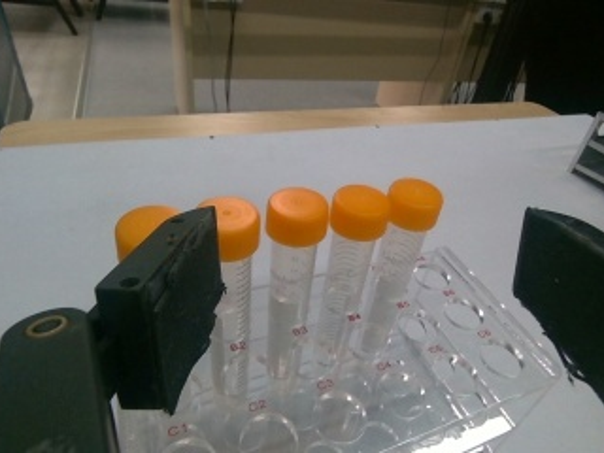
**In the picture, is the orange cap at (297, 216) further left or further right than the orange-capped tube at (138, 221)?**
right

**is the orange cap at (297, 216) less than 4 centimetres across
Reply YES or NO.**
YES

